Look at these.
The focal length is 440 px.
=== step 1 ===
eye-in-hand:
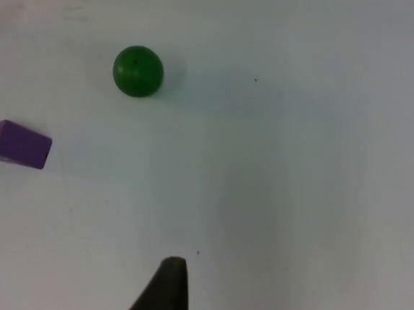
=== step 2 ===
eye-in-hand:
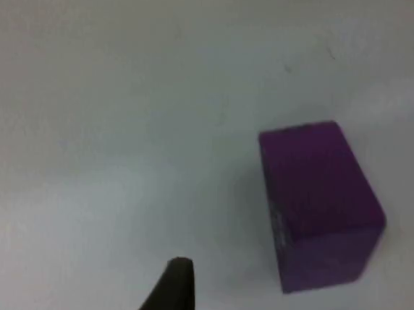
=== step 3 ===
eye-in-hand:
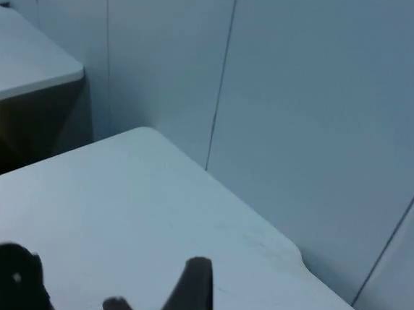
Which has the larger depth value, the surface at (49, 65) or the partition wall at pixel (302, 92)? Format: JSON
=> {"result": "surface at (49, 65)"}
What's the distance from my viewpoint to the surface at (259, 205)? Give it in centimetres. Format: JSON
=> {"result_cm": 89.8}
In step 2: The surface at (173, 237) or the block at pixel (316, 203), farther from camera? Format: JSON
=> {"result": "surface at (173, 237)"}
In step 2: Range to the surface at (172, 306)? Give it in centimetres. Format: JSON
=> {"result_cm": 8.5}
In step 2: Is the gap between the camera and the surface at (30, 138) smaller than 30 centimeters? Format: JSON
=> {"result": true}
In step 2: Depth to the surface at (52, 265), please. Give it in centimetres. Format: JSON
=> {"result_cm": 15.4}
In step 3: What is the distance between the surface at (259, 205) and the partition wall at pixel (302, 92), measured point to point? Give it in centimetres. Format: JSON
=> {"result_cm": 27.8}
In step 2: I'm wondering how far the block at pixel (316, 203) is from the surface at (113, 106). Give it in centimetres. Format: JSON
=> {"result_cm": 7.5}
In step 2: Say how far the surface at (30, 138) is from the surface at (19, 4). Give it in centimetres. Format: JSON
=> {"result_cm": 4.4}
